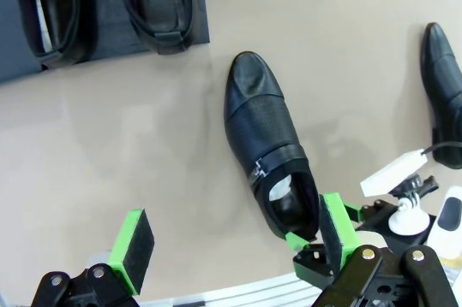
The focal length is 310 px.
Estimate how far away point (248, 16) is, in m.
0.445
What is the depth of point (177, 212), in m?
0.449
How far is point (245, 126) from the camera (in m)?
0.407
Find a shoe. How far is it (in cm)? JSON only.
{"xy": [260, 129], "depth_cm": 40.2}
